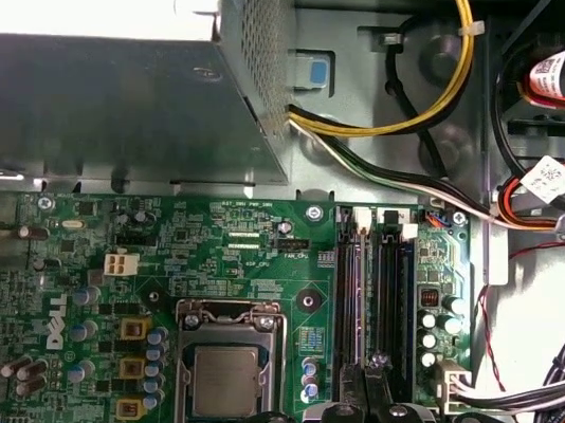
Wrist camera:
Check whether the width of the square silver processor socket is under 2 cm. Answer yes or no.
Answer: No.
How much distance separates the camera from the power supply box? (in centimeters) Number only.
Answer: 9.7
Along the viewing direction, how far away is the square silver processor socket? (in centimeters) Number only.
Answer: 19.7
